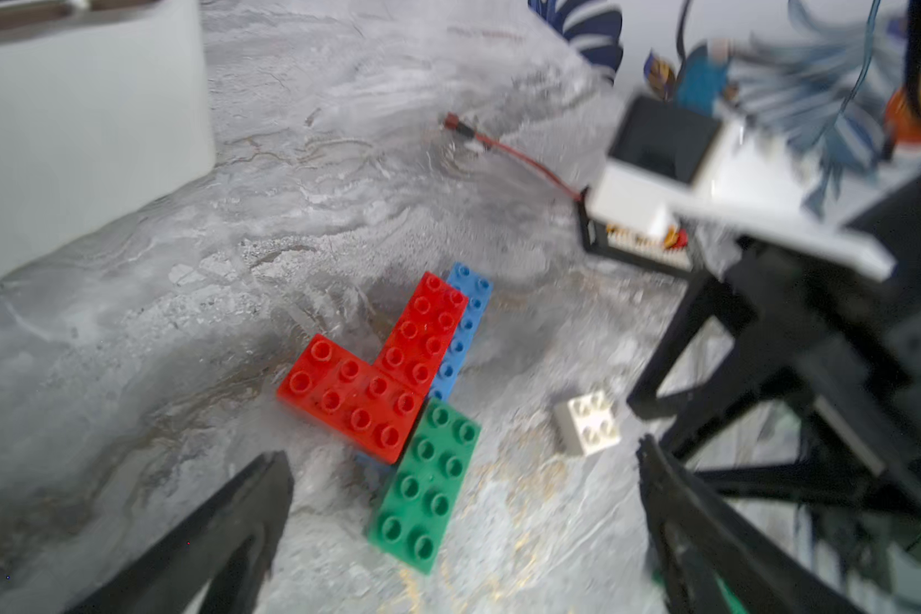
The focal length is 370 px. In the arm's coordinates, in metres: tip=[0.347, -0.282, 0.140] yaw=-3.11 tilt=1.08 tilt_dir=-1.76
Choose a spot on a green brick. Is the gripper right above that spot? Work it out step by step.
Green brick: pixel (408, 525)
Spot straight below the gripper: (387, 493)
Offset right in the image ≈ 0.011 m
Offset up in the image ≈ -0.011 m
Image right, in the arm's axes = (cos(yaw), sin(yaw)) = (cos(-3.11), sin(-3.11)) = (-1.000, -0.032)
Image up, in the arm's axes = (-sin(yaw), cos(yaw)) = (0.032, -1.000)
Move = offset right × image right + offset up × image up = 0.011 × (-1.000, -0.032) + (-0.011) × (0.032, -1.000) = (-0.011, 0.011) m
New position = tip + move = (0.347, -0.282) + (-0.011, 0.011) = (0.336, -0.271) m
Length of the move = √((-0.011)² + 0.011²) = 0.016 m
Lined up (within 0.02 m)? 0.016 < 0.02, so yes
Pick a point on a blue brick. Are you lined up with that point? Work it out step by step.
Blue brick: pixel (446, 375)
Spot straight below the gripper: (387, 493)
Offset right in the image ≈ 0.031 m
Offset up in the image ≈ 0.056 m
Image right, in the arm's axes = (cos(yaw), sin(yaw)) = (cos(-3.11), sin(-3.11)) = (-1.000, -0.032)
Image up, in the arm's axes = (-sin(yaw), cos(yaw)) = (0.032, -1.000)
Move = offset right × image right + offset up × image up = 0.031 × (-1.000, -0.032) + 0.056 × (0.032, -1.000) = (-0.029, -0.057) m
New position = tip + move = (0.347, -0.282) + (-0.029, -0.057) = (0.318, -0.339) m
Length of the move = √((-0.029)² + (-0.057)²) = 0.064 m
Lined up (within 0.02 m)? 0.064 ≥ 0.02, so no
